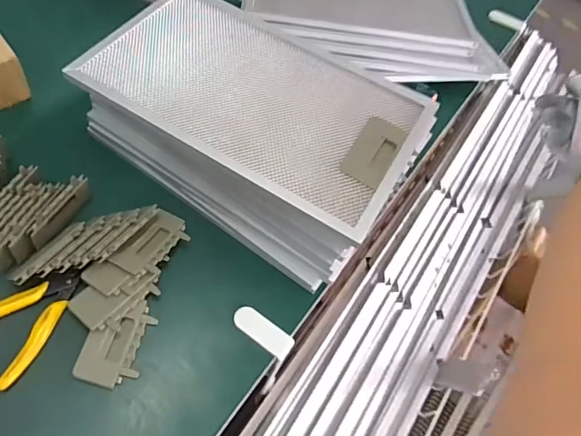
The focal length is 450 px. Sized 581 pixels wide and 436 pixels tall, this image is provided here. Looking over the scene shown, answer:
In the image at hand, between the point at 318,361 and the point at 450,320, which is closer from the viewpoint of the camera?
the point at 318,361

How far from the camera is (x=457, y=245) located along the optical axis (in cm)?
75.9

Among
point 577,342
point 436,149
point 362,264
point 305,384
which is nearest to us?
point 577,342

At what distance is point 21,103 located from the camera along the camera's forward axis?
54.8 centimetres

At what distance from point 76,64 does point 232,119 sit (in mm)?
172

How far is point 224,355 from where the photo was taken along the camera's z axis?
1.454 feet

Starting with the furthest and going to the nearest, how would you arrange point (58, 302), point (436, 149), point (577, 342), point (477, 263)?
point (436, 149) > point (477, 263) > point (58, 302) > point (577, 342)

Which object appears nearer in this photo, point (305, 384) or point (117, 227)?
point (117, 227)

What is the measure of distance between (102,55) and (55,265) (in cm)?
22.6

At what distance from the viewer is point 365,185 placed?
16.78 inches

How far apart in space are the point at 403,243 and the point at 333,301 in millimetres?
144

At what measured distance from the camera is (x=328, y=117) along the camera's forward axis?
0.470 meters

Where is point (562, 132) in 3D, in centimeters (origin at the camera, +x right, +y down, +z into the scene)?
(24.7, -8.0, 46.1)

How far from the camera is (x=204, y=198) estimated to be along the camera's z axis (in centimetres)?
49.7

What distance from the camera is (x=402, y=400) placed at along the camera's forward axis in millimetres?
628

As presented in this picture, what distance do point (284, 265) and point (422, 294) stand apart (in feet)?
0.942

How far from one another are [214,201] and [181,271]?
0.084 m

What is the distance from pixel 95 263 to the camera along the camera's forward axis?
0.431 metres

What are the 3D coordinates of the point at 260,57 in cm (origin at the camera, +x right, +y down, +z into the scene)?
(-3.4, -17.8, 49.6)

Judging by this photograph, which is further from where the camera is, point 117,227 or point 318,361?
point 318,361

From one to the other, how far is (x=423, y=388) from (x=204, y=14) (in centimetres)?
55.4

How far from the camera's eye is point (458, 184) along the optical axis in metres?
0.801

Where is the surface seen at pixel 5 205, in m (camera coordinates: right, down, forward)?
(-0.284, -0.012, 0.415)
